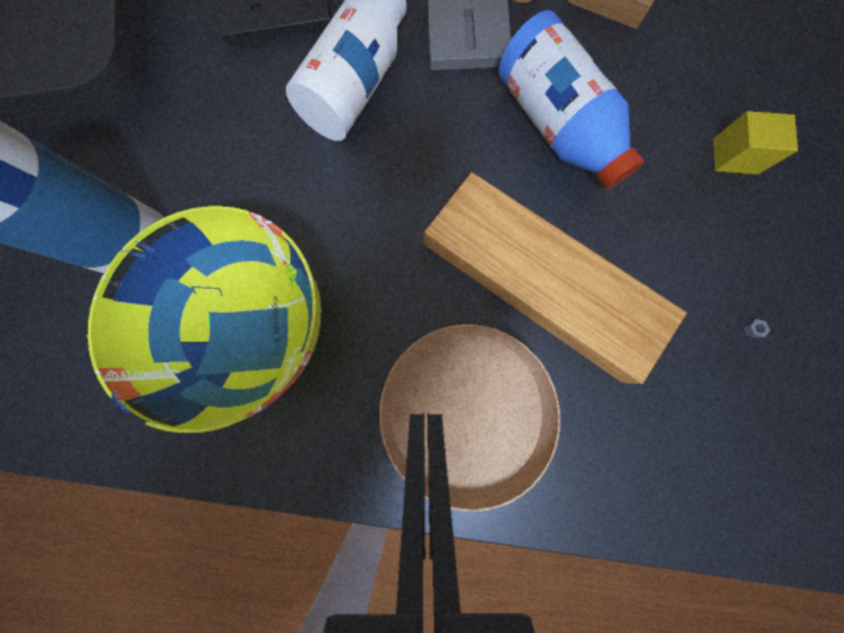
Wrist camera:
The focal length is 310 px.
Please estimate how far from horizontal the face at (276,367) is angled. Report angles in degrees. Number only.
43

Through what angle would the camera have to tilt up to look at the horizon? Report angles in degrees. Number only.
81

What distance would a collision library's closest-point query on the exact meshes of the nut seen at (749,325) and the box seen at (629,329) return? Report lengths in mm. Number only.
64

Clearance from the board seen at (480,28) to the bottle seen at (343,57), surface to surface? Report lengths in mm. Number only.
25

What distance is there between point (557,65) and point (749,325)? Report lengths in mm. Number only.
257

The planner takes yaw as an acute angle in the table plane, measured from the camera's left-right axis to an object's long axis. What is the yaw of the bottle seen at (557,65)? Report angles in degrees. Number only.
60

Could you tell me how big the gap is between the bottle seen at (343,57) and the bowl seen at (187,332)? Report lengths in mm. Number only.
111

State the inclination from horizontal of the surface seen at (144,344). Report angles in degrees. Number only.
61

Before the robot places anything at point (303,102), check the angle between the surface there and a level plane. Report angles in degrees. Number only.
90

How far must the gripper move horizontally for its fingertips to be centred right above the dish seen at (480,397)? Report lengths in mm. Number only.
32

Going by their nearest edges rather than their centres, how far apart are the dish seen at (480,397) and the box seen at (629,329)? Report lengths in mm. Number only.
28

